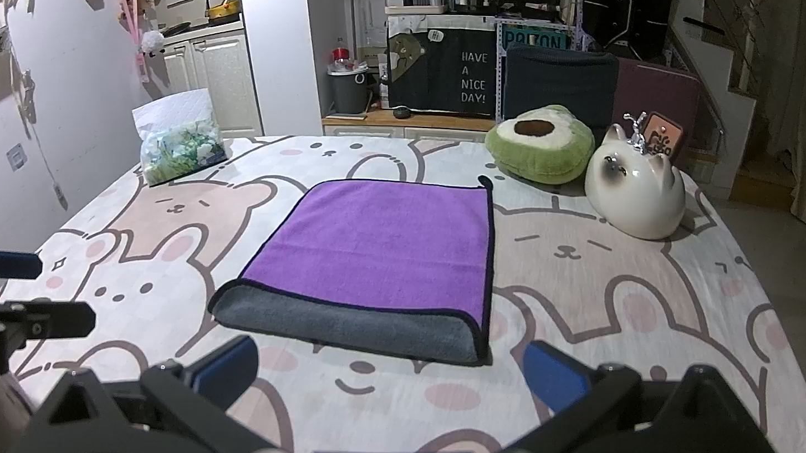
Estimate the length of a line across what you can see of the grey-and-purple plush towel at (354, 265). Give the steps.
Actual span: about 29.5 cm
Edges: (250, 261), (492, 272)
Span in the image = sqrt((492 - 250)^2 + (272 - 261)^2) = 242 px
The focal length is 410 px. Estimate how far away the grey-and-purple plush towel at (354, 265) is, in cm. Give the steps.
Depth = focal length * actual span / span in the image = 410 * 29.5 / 242 = 50.0 cm
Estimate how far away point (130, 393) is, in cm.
7.6
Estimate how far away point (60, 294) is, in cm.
47.0
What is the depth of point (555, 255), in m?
0.49
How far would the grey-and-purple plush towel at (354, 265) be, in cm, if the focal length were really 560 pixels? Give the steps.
Depth = focal length * actual span / span in the image = 560 * 29.5 / 242 = 68.3 cm
